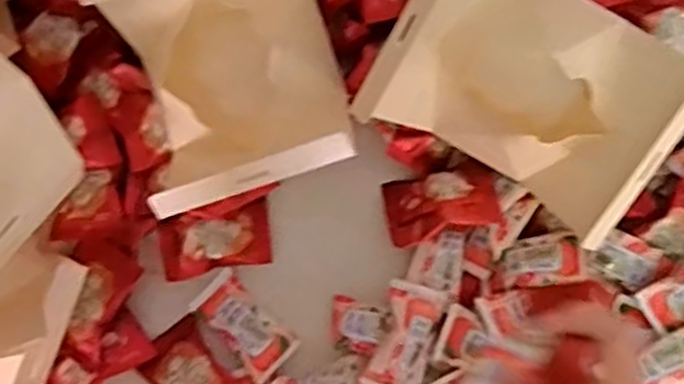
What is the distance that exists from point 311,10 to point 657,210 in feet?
0.90

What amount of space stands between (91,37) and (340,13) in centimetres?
18.3

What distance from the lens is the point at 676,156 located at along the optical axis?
51.8 cm

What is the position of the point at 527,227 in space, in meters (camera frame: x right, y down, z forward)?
(0.127, 0.024, 0.518)

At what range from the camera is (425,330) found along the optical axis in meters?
0.52

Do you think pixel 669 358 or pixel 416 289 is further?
pixel 416 289

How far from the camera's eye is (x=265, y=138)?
491mm

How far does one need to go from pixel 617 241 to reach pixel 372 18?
0.720 ft

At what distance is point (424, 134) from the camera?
1.740 feet

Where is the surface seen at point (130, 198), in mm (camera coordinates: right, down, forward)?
(-149, 4, 545)

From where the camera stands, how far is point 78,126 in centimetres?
53.9

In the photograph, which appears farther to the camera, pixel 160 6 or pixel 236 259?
pixel 236 259

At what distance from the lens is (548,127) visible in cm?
50.5

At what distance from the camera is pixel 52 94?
54.7cm

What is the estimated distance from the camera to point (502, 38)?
0.48 m

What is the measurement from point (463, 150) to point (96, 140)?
0.851 feet

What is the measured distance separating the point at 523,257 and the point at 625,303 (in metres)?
0.07

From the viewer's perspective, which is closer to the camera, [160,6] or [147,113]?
[160,6]

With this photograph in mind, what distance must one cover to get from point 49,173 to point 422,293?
25.1cm

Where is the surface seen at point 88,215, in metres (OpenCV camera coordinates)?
(-0.177, 0.016, 0.540)

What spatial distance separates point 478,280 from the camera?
0.53 m
